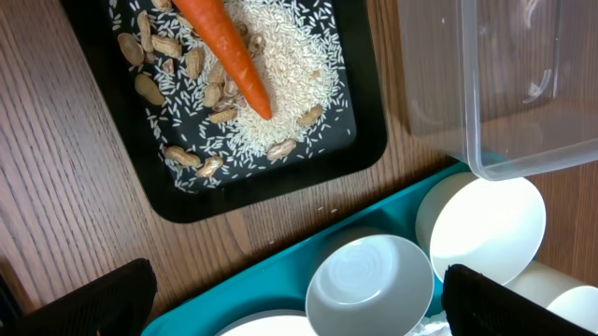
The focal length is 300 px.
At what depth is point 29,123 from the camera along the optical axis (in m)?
0.23

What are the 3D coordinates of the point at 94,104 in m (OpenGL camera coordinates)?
(-0.157, 0.050, -0.230)

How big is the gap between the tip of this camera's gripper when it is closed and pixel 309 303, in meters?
0.19

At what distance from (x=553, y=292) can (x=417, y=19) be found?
260mm

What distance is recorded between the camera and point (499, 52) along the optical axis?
282 mm

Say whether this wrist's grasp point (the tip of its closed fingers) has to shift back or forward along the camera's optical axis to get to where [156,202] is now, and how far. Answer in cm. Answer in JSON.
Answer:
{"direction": "forward", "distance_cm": 12.6}

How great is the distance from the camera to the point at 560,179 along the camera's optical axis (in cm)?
33.5

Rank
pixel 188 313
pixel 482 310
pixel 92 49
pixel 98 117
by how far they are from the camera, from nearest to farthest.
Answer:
pixel 482 310
pixel 92 49
pixel 98 117
pixel 188 313

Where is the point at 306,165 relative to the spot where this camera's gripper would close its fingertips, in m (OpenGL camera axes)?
(0.007, 0.036, -0.172)

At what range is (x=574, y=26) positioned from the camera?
0.947ft

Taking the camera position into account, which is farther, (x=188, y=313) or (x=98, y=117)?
(x=188, y=313)

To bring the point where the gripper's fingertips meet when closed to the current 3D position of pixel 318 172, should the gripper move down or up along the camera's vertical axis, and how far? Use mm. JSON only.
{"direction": "up", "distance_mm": 31}

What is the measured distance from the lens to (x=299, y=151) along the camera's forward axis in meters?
0.27

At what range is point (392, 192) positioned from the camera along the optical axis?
301 millimetres

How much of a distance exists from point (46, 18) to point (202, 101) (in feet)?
0.38

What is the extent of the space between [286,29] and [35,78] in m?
0.19

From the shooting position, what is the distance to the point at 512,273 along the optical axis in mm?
290

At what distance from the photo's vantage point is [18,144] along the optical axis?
0.748 ft

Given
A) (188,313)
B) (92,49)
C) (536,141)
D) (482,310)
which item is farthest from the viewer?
(188,313)

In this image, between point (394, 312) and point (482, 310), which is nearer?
point (482, 310)

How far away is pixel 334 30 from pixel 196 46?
0.11 meters

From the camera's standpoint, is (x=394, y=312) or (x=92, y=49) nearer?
(x=92, y=49)

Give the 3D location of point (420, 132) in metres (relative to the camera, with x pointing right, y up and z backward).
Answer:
(0.106, 0.032, -0.269)

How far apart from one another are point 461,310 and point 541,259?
0.38 m

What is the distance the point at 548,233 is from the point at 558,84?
173 millimetres

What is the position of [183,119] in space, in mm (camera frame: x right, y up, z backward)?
(-93, 39, -242)

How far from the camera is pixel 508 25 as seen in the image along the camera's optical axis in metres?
0.28
